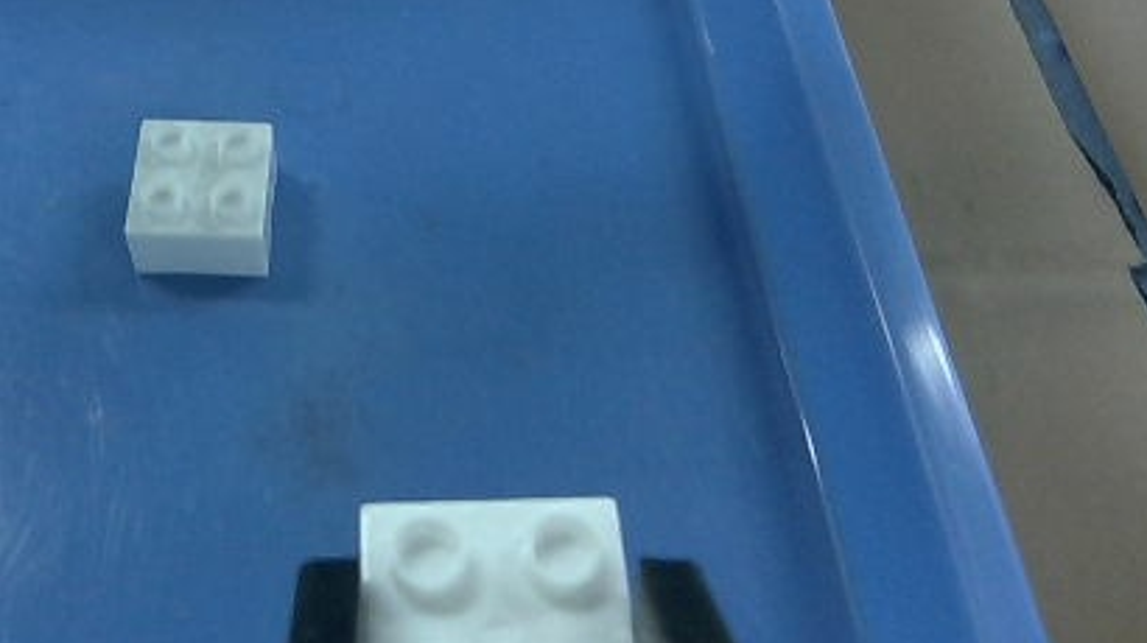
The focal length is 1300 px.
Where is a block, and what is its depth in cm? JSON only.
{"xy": [202, 188], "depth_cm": 30.7}
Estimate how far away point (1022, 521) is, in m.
0.290
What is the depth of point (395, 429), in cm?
29.6
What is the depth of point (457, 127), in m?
0.344
